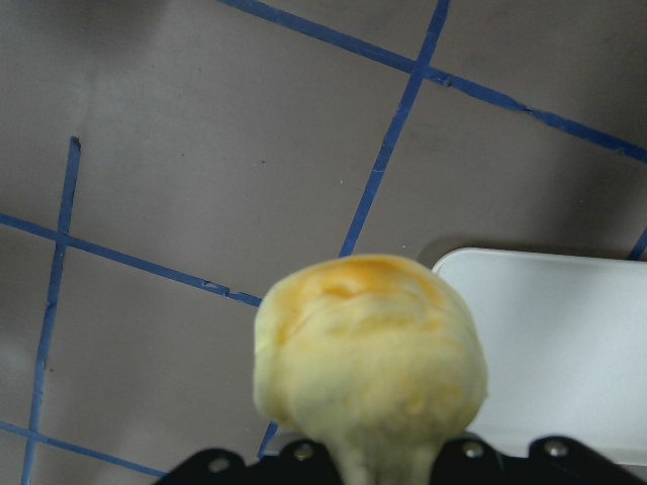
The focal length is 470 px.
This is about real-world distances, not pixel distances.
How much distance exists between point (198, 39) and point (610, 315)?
422 millimetres

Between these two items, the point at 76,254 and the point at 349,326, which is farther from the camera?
the point at 76,254

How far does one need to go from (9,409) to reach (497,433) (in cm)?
50.8

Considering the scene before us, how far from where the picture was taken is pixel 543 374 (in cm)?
44.8

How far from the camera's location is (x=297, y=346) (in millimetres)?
137

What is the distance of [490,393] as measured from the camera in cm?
45.7

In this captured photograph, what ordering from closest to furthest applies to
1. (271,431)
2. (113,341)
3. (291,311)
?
(291,311) → (113,341) → (271,431)

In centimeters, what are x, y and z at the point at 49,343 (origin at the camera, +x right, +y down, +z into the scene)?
(-27.2, 9.9, 46.1)

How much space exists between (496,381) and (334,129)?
0.284 m

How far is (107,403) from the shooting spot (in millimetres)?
485

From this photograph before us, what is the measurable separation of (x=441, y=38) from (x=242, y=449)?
17.18 inches

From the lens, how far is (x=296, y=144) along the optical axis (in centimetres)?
38.4

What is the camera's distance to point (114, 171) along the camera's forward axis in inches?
15.67

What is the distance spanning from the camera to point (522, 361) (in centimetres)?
44.3

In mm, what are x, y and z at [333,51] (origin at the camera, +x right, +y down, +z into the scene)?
(6, -146, 358)

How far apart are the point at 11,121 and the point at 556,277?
0.481 meters

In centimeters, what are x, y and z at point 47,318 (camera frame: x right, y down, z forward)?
(-26.8, 7.4, 45.2)

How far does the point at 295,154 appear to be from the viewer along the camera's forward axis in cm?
38.7

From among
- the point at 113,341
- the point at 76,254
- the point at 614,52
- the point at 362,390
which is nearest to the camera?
the point at 362,390

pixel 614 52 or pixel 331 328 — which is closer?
pixel 331 328

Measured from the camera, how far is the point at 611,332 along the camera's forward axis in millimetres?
429

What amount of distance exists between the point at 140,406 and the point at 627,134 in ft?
1.682
